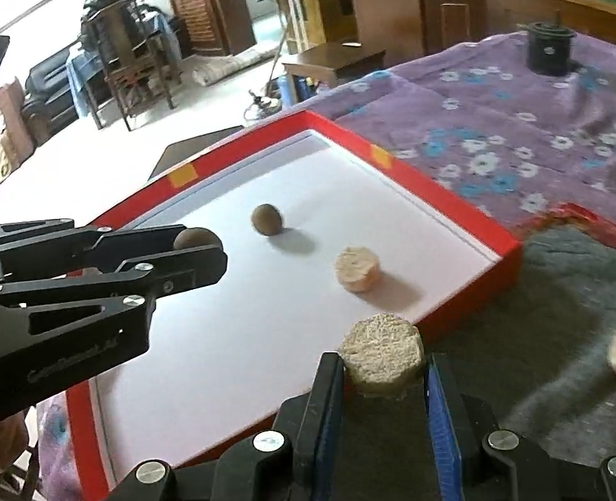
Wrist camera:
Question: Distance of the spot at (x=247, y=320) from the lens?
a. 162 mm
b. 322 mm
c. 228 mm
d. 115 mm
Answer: c. 228 mm

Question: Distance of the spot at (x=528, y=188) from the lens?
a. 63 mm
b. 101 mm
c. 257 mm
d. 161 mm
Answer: c. 257 mm

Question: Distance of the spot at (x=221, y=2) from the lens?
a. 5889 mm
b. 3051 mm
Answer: b. 3051 mm

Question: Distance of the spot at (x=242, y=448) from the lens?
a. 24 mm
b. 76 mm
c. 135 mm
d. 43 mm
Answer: b. 76 mm

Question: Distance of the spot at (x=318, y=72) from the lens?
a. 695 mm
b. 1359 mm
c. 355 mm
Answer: b. 1359 mm

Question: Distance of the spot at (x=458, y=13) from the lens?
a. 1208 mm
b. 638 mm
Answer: a. 1208 mm

